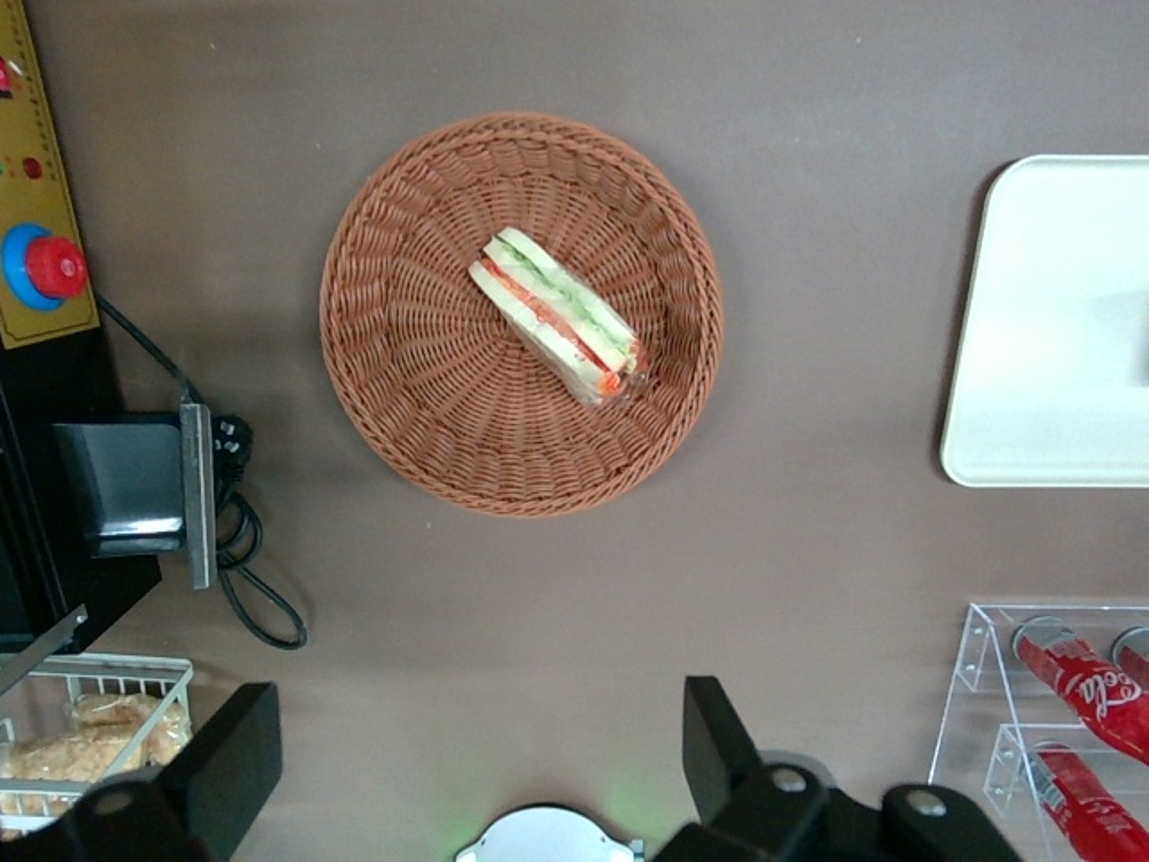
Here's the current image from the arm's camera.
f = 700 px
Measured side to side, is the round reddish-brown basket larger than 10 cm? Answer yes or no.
Yes
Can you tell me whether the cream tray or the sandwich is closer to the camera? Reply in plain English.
In the depth comparison of the cream tray and the sandwich, the closer one is the sandwich.
